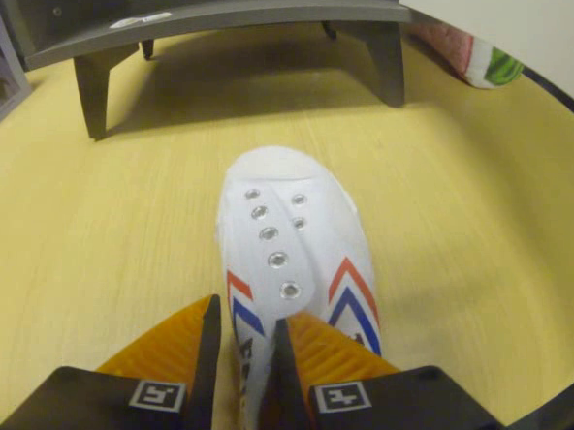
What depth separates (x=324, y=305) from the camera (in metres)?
0.14

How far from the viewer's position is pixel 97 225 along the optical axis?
0.725 ft

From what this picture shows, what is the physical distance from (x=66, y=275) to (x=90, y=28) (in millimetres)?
265

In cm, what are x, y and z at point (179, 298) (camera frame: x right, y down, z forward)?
(-6.5, 6.1, 18.4)

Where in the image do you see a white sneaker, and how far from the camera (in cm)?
(297, 243), 15.5 cm

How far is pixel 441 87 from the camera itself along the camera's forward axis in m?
0.34

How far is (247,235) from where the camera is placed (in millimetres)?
158

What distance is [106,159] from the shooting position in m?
0.27

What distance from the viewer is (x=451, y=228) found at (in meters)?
0.21

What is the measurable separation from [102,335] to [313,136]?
0.827 ft

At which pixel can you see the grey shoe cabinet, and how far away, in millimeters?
[219, 11], 197 millimeters

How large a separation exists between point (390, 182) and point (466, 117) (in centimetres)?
16.0

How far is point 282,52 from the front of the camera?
0.42m

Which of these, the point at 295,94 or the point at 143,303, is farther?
the point at 295,94

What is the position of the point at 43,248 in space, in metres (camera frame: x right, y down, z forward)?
(-0.198, 0.039, 0.206)

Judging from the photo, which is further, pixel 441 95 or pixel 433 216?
pixel 441 95

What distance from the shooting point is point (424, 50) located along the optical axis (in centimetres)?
42.5

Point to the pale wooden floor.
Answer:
(45, 233)

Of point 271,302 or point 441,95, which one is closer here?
point 271,302

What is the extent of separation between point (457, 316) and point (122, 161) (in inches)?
12.22
